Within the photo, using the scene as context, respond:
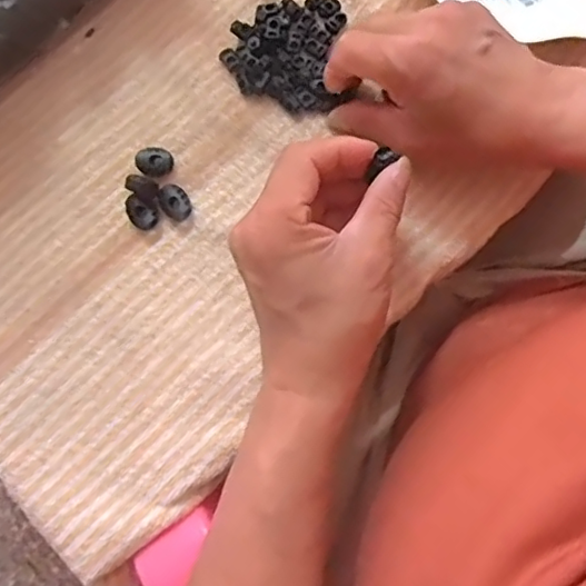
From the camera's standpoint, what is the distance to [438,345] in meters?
0.430

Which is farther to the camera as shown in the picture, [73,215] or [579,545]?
[73,215]

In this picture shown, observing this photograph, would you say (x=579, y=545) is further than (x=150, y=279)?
No

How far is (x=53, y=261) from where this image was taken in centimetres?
38.7

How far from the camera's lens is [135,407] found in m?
0.376

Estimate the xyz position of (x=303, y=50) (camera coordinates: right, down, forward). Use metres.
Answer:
(0.006, -0.153, 0.383)

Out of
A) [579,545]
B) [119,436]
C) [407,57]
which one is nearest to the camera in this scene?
[579,545]

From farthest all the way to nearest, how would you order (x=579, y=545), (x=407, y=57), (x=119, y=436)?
1. (x=119, y=436)
2. (x=407, y=57)
3. (x=579, y=545)

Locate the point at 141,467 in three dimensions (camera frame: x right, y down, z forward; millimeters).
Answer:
(-86, 98, 374)

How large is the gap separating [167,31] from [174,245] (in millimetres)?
141

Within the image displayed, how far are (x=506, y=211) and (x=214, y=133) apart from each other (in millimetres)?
188

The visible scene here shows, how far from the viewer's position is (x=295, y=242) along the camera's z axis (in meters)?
0.288

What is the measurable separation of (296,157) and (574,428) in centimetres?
18.2

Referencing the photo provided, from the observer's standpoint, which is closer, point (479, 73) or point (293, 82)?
point (479, 73)

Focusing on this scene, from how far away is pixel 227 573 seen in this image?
30.7 cm

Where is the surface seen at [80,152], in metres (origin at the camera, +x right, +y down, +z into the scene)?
(-0.134, -0.089, 0.393)

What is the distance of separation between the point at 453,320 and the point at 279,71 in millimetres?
201

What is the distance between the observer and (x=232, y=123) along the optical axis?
0.387m

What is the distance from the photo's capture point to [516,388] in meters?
0.348

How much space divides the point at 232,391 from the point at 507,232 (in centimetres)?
24.0

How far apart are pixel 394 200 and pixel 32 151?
0.771 ft

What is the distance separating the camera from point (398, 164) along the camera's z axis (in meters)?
0.320

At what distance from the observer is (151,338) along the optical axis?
37.9 centimetres
